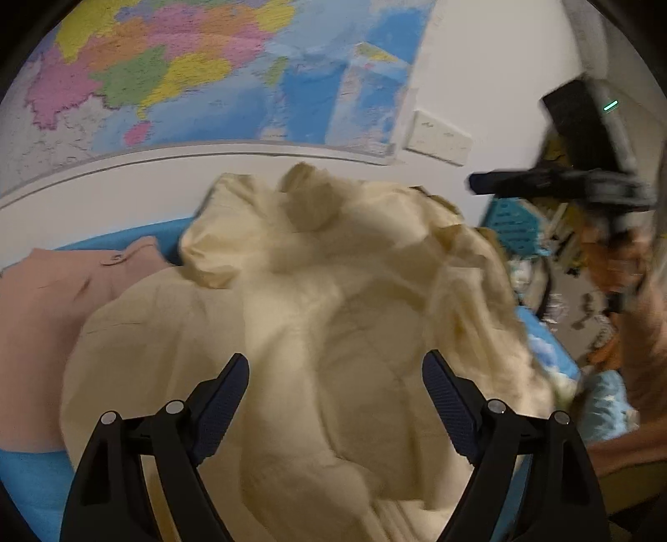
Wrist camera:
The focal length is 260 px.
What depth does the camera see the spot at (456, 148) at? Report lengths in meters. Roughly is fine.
0.47

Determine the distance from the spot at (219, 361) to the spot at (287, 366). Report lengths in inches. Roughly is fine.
3

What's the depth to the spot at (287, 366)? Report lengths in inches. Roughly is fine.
8

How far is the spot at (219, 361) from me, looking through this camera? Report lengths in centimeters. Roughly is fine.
16

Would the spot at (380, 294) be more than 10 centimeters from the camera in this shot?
yes

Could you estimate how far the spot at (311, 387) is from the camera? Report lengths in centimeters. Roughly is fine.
20

